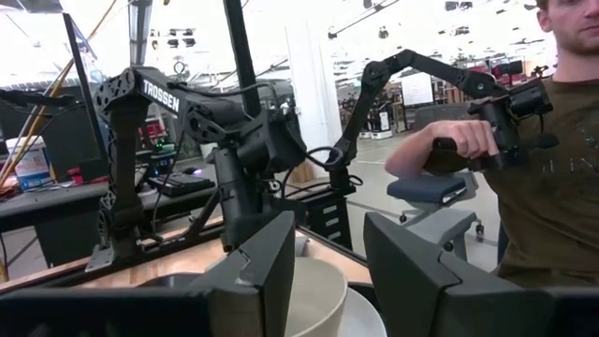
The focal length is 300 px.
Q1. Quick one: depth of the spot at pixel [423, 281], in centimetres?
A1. About 6.4 centimetres.

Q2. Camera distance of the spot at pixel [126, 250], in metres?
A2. Approximately 0.661 metres.

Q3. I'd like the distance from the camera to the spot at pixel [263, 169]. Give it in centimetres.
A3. About 38.7 centimetres.

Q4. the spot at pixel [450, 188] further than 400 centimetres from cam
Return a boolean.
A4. false

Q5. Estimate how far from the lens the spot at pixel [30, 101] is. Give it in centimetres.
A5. The camera is 104.2 centimetres from the spot at pixel [30, 101].

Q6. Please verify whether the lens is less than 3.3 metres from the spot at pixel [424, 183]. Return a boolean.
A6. true

